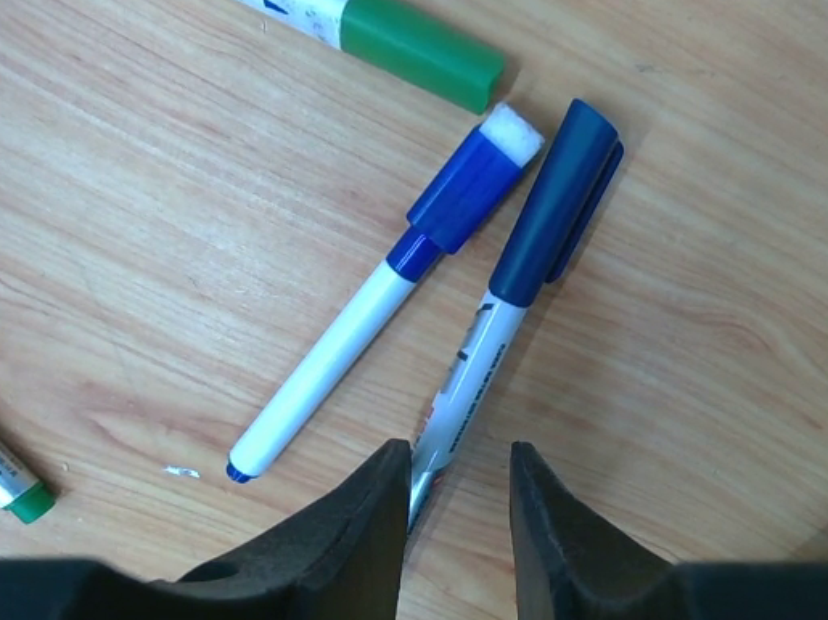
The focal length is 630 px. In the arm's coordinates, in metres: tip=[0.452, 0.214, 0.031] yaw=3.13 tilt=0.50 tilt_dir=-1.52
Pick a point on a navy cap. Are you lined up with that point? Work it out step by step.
Navy cap: at (581, 163)
Going straight down, the gripper lands at: (459, 456)
Gap right in the picture ≈ 0.025 m
Gap up in the picture ≈ 0.066 m
Picture right, in the arm's axes = (cos(yaw), sin(yaw)) = (cos(3.13), sin(3.13)) = (-1.000, 0.012)
Picture up, in the arm's axes = (-sin(yaw), cos(yaw)) = (-0.012, -1.000)
Move = gap right · picture right + gap up · picture up = 0.025 · (-1.000, 0.012) + 0.066 · (-0.012, -1.000) = (-0.026, -0.066) m
Goal = tip + move = (0.452, 0.214) + (-0.026, -0.066) = (0.426, 0.148) m
Distance to move = √((-0.026)² + (-0.066)²) = 0.071 m
Lined up (within 0.02 m)? 0.071 ≥ 0.02, so no
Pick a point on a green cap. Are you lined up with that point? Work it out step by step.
Green cap: at (34, 501)
Going straight down, the gripper lands at: (459, 456)
Gap right in the picture ≈ -0.114 m
Gap up in the picture ≈ -0.019 m
Picture right, in the arm's axes = (cos(yaw), sin(yaw)) = (cos(3.13), sin(3.13)) = (-1.000, 0.012)
Picture up, in the arm's axes = (-sin(yaw), cos(yaw)) = (-0.012, -1.000)
Move = gap right · picture right + gap up · picture up = -0.114 · (-1.000, 0.012) + (-0.019) · (-0.012, -1.000) = (0.114, 0.018) m
Goal = tip + move = (0.452, 0.214) + (0.114, 0.018) = (0.566, 0.232) m
Distance to move = √(0.114² + 0.018²) = 0.115 m
Lined up (within 0.02 m)? 0.115 ≥ 0.02, so no
